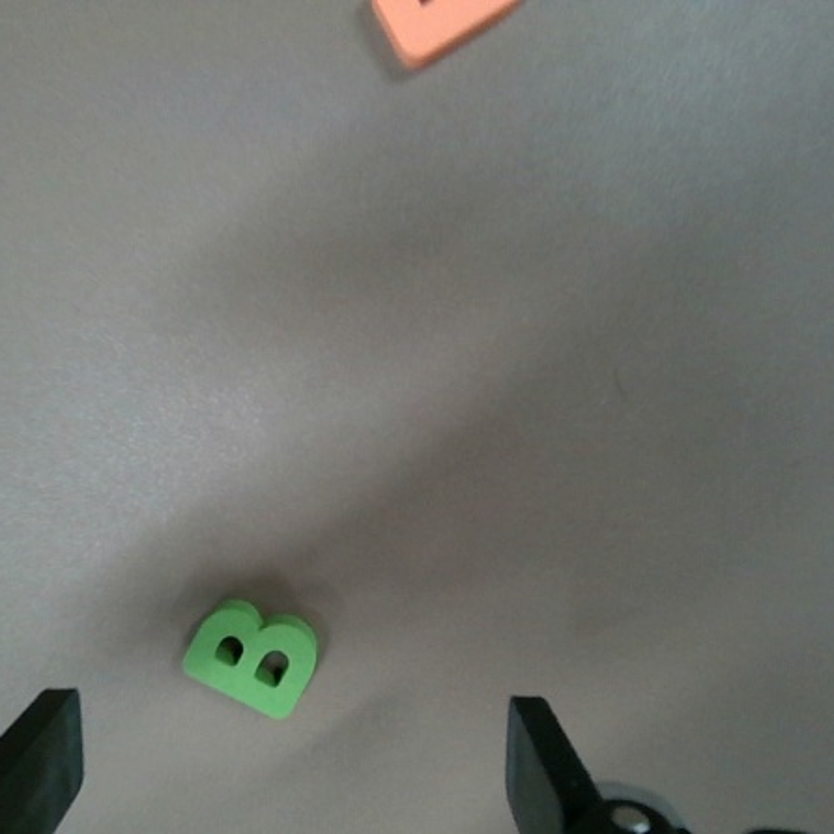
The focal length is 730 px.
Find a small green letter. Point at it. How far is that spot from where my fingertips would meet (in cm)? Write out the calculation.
Where the fingertips would meet: pixel (295, 730), depth ≈ 16.4 cm
Small green letter: pixel (253, 659), depth ≈ 18.6 cm
Forward = object depth - fingertip depth = 18.6 - 16.4 = 2.2 cm
Right of the fingertips ≈ -1.2 cm
Down from the fingertips ≈ -1.0 cm
Total distance = sqrt(forward^2 + right^2 + down^2) = sqrt(2.2^2 + (-1.2)^2 + (-1.0)^2) = 2.7 cm
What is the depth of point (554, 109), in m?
0.171
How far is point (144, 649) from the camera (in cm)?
19.4
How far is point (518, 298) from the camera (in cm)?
17.9
